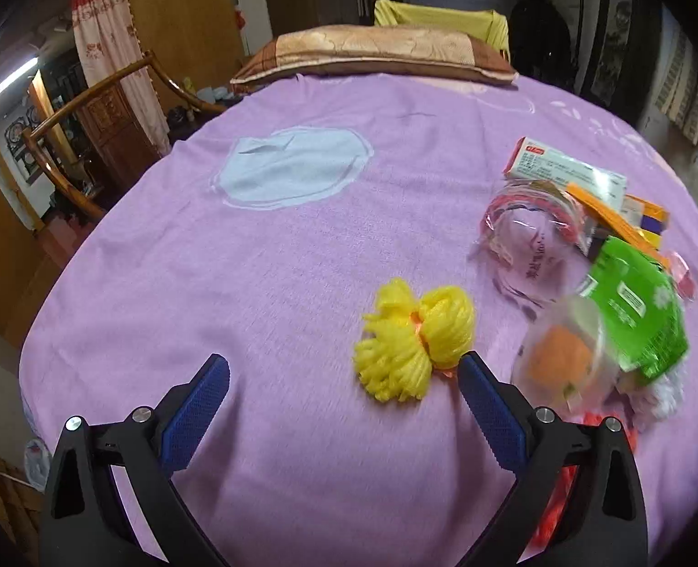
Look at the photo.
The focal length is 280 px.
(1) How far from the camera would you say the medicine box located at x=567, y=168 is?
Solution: 15.8 cm
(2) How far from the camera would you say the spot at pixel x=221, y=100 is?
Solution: 157.0 cm
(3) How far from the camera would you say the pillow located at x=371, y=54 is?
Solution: 40.6 cm
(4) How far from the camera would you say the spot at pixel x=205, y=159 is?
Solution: 25.7 cm
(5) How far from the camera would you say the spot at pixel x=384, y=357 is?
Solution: 10.9 cm
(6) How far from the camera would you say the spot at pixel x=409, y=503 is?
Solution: 9.0 cm
